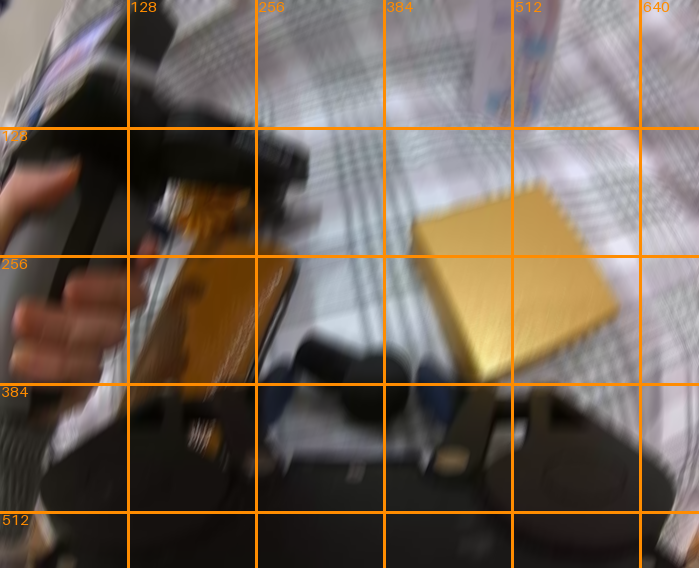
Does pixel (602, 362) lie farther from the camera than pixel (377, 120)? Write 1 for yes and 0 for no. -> 0
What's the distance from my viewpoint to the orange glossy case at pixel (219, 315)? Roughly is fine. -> It's 7 in away.
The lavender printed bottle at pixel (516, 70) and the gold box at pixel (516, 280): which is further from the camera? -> That would be the lavender printed bottle.
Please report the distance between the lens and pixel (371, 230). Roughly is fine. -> Roughly 8 in.
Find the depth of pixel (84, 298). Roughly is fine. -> Roughly 4 in from the viewpoint.
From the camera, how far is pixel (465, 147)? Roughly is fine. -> It's roughly 9 in from the lens.
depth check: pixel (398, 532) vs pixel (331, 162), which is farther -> Pixel (331, 162) is farther.
